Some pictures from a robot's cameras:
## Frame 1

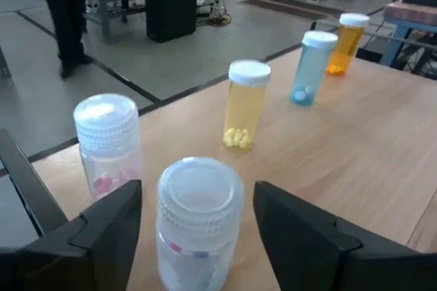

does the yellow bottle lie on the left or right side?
right
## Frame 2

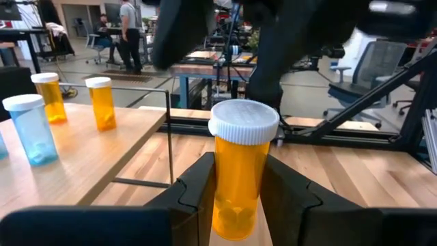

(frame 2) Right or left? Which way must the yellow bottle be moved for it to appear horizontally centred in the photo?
right
